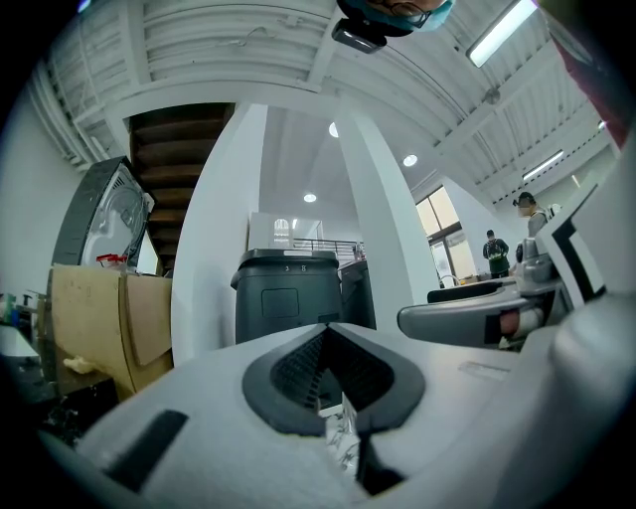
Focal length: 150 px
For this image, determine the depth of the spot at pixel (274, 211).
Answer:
622.1 cm.
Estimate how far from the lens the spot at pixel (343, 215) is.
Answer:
700.1 cm.
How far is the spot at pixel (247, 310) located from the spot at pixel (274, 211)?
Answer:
624.4 cm.
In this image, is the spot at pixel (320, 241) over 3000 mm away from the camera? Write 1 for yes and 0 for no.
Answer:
1
